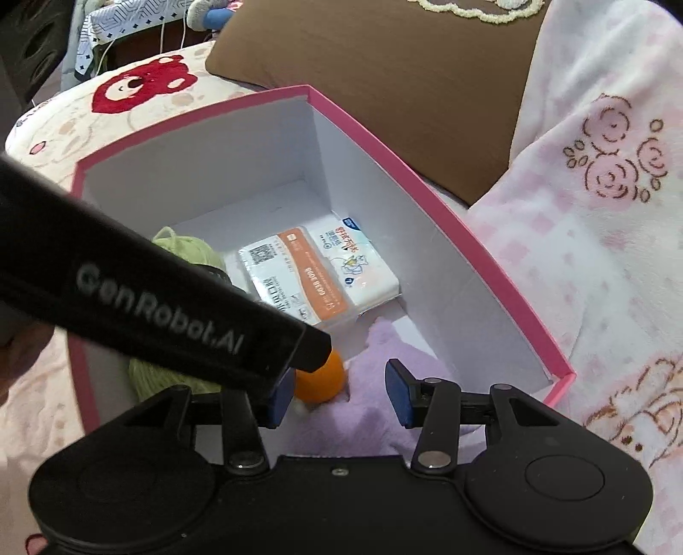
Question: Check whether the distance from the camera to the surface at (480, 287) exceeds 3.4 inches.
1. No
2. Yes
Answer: 2. Yes

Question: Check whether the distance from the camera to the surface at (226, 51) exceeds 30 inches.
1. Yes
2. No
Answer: 2. No

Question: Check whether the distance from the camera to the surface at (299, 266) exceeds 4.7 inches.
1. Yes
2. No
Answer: 1. Yes

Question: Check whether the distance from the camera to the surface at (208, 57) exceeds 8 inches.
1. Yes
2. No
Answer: 1. Yes

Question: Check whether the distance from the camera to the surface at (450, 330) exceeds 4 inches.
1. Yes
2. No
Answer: 1. Yes

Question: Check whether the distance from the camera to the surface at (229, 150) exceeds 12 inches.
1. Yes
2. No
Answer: 2. No

